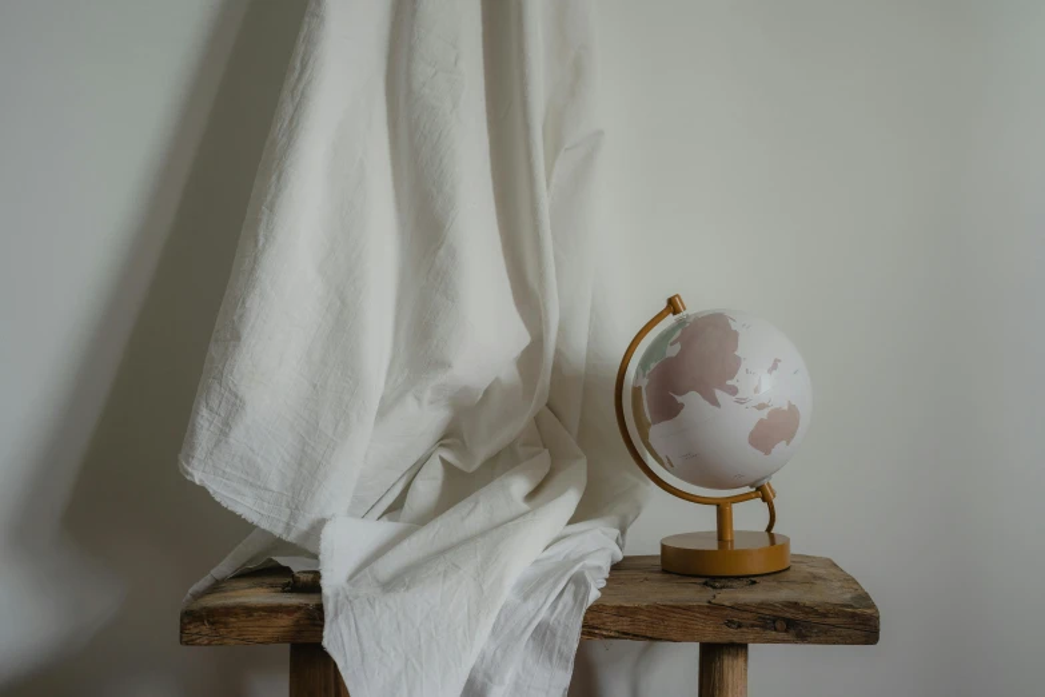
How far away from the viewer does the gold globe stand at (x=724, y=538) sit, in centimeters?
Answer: approx. 138.2 cm
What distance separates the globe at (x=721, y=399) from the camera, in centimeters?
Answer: approx. 131.4 cm
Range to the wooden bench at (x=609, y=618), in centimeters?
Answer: approx. 124.3 cm
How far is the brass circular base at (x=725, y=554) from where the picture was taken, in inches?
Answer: approx. 52.8 in
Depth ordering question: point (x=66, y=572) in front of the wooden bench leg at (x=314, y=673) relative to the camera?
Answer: no
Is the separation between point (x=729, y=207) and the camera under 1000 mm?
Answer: no
